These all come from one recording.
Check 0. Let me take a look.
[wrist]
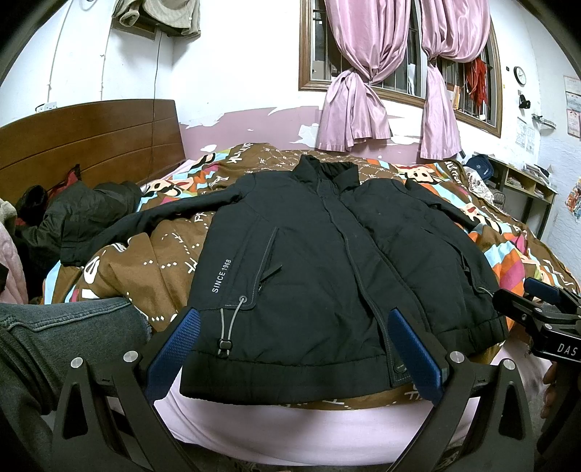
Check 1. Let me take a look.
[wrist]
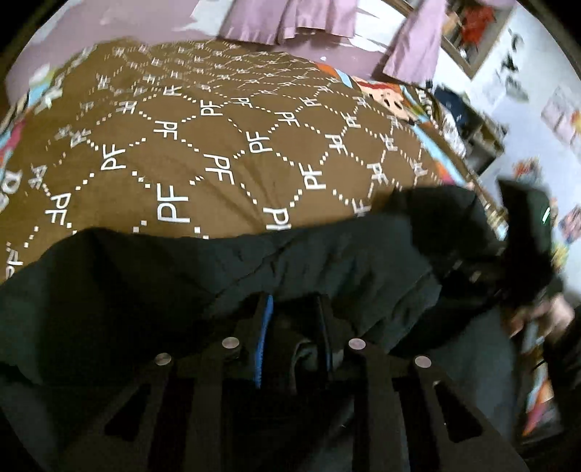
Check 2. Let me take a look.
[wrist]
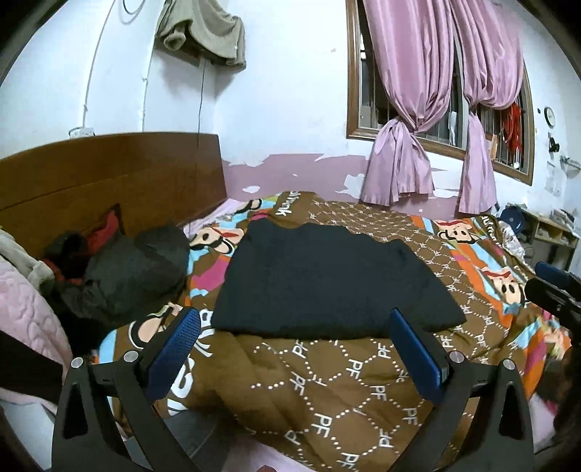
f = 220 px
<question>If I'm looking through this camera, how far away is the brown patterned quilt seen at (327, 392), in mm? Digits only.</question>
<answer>279</answer>
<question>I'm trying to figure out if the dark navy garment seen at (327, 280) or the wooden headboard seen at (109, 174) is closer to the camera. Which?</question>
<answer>dark navy garment</answer>
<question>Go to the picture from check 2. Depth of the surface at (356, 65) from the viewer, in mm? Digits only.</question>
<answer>1057</answer>
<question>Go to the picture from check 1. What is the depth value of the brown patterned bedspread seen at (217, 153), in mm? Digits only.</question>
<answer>193</answer>
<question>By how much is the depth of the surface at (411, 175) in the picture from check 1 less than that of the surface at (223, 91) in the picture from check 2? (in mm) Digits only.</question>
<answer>951</answer>
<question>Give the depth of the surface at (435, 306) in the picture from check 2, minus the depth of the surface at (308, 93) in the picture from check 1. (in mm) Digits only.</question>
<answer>78</answer>
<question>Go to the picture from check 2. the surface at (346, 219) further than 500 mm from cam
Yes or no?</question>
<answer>Yes.</answer>
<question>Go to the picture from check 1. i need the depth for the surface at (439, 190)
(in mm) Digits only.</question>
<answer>227</answer>
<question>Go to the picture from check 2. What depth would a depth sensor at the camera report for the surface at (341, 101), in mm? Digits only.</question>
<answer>1179</answer>
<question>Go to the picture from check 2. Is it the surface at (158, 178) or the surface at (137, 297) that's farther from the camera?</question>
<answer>surface at (158, 178)</answer>
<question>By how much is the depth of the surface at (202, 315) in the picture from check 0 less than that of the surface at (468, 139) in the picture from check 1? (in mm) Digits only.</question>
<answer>717</answer>
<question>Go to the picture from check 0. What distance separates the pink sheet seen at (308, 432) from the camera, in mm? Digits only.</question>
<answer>166</answer>
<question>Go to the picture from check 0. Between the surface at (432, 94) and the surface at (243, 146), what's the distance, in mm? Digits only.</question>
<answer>1340</answer>
